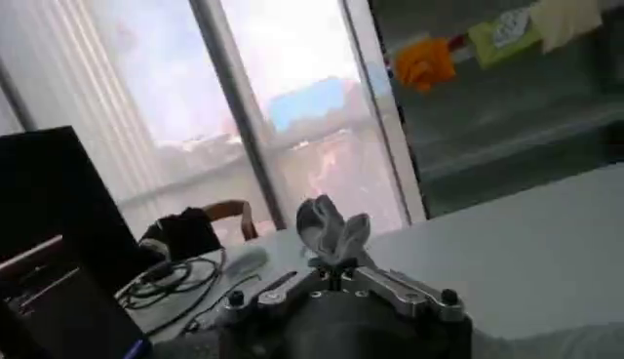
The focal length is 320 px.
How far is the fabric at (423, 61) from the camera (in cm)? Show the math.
True size ≈ 14.3 cm
Endpoints: (415, 44), (433, 83)
Size in the image = √((433 − 415)² + (83 − 44)²) = 43 px
Depth = focal length × true size / size in the image = 320 × 14.3 / 43 = 106.4 cm
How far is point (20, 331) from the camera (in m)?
0.389
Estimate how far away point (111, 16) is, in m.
1.727
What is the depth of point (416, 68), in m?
1.065
